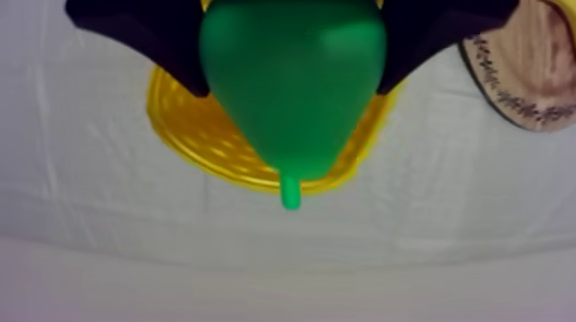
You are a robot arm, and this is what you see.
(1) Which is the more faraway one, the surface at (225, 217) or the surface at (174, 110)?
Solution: the surface at (225, 217)
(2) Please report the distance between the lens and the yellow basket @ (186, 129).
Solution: 27 centimetres
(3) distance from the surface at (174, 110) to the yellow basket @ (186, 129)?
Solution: 2 centimetres
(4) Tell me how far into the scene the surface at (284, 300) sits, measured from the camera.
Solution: 37 centimetres
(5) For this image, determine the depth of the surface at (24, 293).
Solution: 33 centimetres
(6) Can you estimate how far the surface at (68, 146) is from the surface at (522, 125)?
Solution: 56 centimetres
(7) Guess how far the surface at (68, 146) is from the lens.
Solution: 36 centimetres
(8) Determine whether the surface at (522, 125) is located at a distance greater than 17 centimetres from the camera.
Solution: yep
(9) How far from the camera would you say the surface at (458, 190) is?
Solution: 36 centimetres
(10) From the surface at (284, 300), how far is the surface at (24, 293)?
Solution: 35 centimetres
